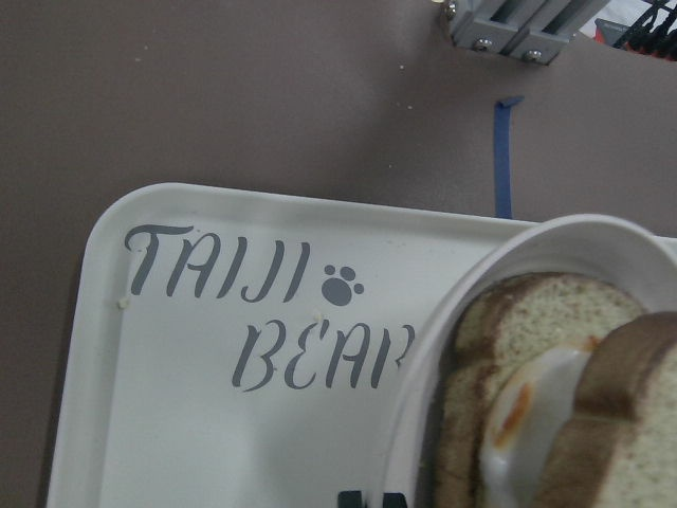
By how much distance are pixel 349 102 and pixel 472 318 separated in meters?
0.135

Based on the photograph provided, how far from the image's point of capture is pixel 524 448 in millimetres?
158

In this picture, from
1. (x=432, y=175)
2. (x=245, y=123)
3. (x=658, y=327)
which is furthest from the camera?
(x=432, y=175)

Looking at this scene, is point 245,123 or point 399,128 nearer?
point 245,123

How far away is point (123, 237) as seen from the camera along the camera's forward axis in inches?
8.33

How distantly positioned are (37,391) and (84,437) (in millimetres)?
25

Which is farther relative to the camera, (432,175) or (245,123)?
(432,175)

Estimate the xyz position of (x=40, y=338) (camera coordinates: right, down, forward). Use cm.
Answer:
(-11.8, 3.2, 19.4)

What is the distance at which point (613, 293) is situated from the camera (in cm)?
19.0

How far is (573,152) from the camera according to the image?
0.945ft

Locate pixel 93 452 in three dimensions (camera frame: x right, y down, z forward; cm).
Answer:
(-9.6, 7.6, 19.1)

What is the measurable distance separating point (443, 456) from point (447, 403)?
1.8 centimetres

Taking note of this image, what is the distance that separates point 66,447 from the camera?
188mm

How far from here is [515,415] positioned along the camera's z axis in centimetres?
16.2

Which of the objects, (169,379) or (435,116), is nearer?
(169,379)

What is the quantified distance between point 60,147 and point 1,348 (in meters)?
0.087

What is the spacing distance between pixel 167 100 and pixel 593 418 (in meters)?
0.215

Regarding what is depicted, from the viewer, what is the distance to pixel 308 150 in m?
0.243

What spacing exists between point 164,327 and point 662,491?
18.2 centimetres

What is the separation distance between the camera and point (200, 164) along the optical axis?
22.7 centimetres

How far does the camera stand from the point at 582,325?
0.180 m

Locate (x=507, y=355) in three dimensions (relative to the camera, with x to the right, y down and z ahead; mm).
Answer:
(58, 34, 171)

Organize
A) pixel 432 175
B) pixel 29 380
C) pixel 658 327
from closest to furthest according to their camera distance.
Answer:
pixel 658 327 → pixel 29 380 → pixel 432 175
